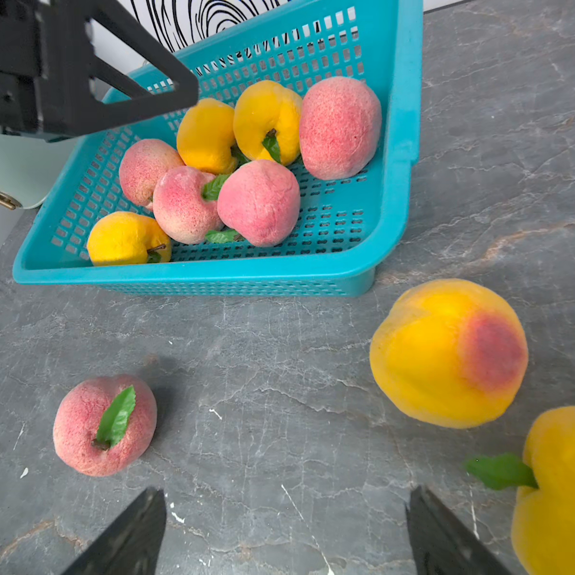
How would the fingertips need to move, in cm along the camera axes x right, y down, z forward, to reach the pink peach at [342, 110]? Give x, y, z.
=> (4.4, -18.2, 16.3)
